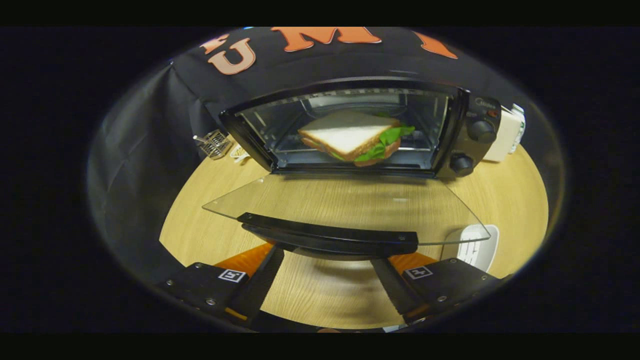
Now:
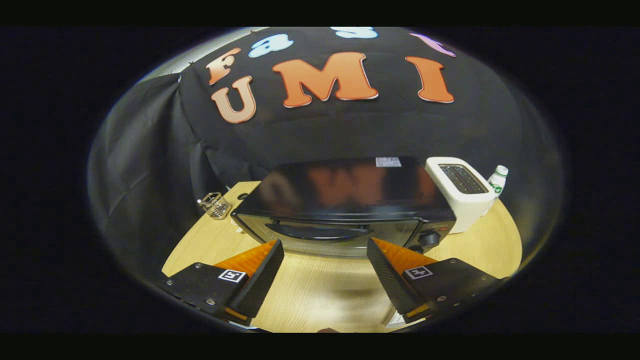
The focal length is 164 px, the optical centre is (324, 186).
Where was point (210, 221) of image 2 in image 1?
[209, 162]
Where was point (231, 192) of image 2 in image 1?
hidden
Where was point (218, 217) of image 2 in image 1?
[218, 156]
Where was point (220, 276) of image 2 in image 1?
on the gripper
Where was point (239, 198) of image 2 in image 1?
hidden
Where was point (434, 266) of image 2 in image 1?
on the gripper
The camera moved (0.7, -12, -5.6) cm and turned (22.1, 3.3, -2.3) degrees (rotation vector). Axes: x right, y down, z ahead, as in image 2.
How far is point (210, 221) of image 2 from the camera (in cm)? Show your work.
Same point in image 1: (209, 162)
Lens distortion: too large to triangulate
Estimated depth ~ 66.9 cm
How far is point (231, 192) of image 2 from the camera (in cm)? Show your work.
Same point in image 1: hidden, so can't triangulate
Estimated depth ~ 86.0 cm
